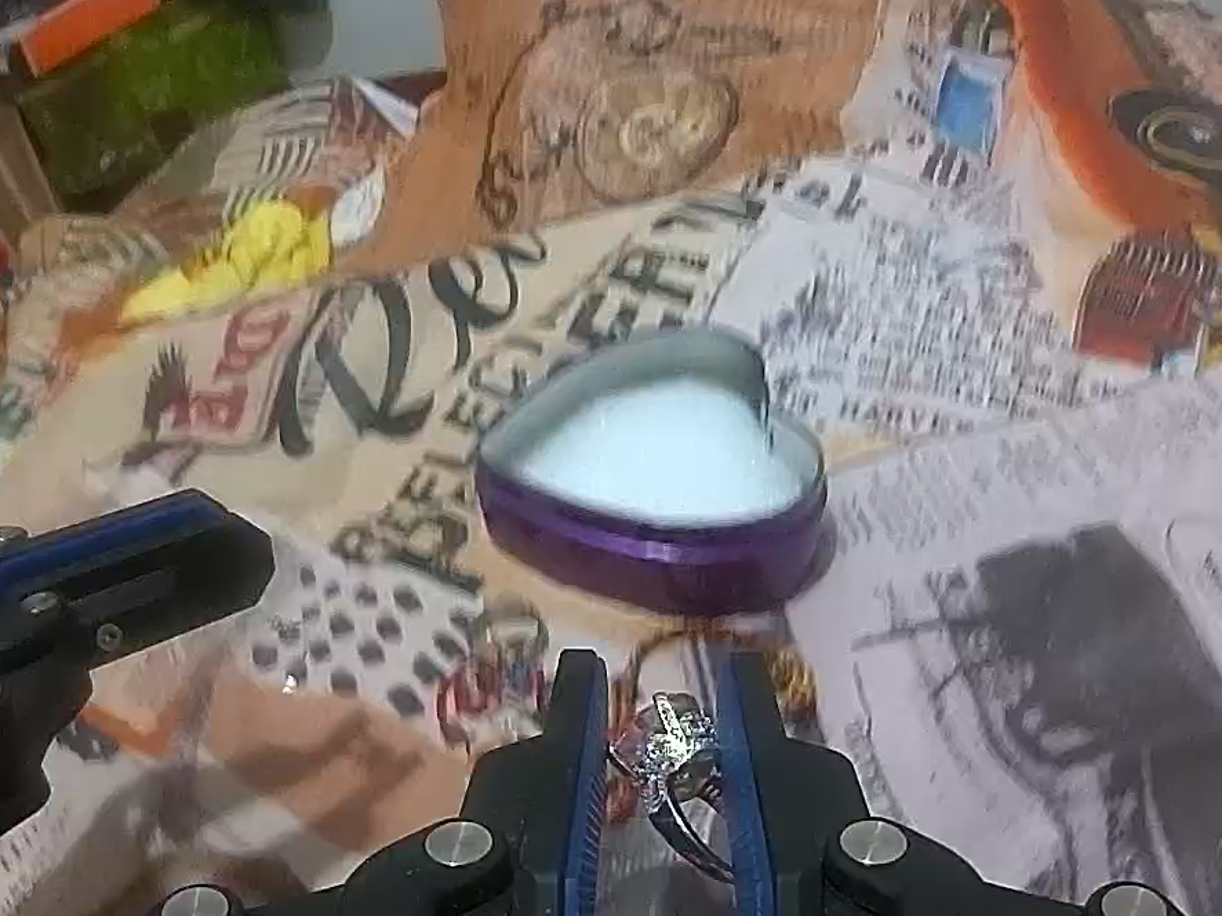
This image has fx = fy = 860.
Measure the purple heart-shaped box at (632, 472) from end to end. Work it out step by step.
Physical size ≈ 9.7 cm
Opposite edges: (476, 472), (824, 472)
Apparent size = 824 - 476 = 348 px
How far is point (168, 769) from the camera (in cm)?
19.3
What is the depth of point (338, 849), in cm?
17.5
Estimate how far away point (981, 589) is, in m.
0.227
